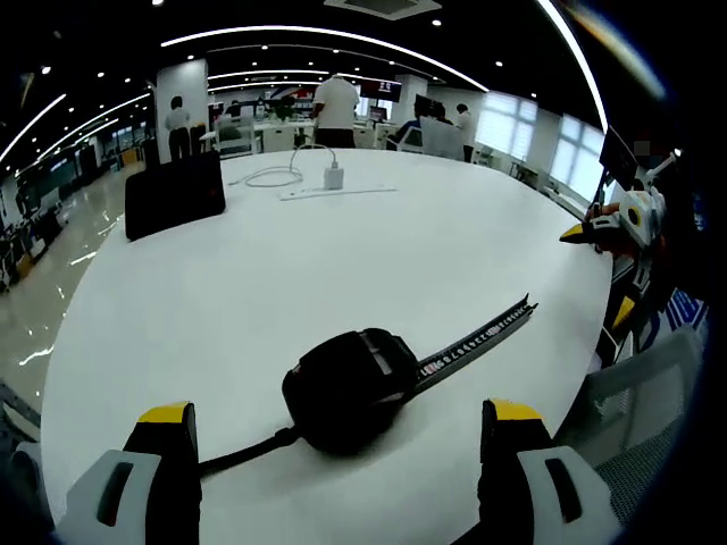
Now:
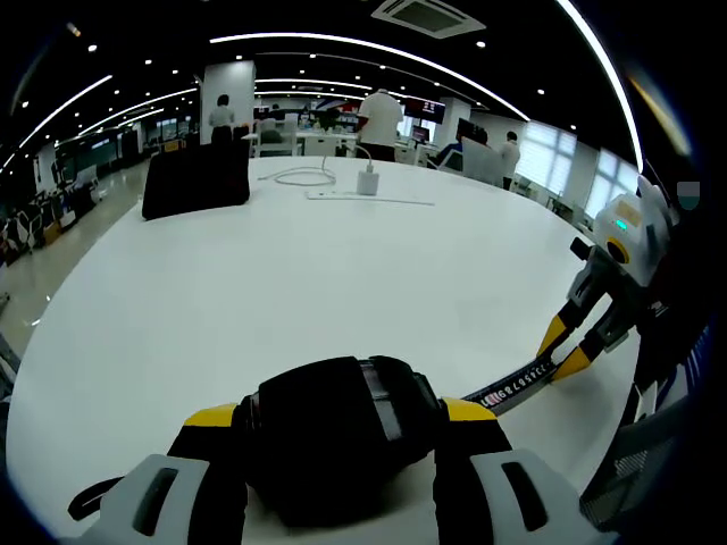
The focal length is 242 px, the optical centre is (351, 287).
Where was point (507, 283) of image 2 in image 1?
[469, 257]
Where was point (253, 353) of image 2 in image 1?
[269, 347]
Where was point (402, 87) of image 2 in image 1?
[357, 69]
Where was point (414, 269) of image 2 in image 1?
[386, 256]
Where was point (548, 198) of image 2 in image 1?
[511, 164]
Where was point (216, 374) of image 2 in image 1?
[242, 369]
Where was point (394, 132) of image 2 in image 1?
[352, 114]
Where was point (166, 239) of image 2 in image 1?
[158, 258]
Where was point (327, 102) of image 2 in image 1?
[281, 90]
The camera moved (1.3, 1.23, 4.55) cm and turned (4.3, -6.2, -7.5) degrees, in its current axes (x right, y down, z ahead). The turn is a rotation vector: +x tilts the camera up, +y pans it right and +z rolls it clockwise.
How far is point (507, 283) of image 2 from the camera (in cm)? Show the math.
Same point in image 1: (469, 257)
Lens distortion: too large to triangulate
Depth by eye: about 29.6 cm
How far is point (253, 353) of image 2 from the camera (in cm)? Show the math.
Same point in image 1: (269, 347)
Lens distortion: too large to triangulate
Depth by eye: about 16.8 cm
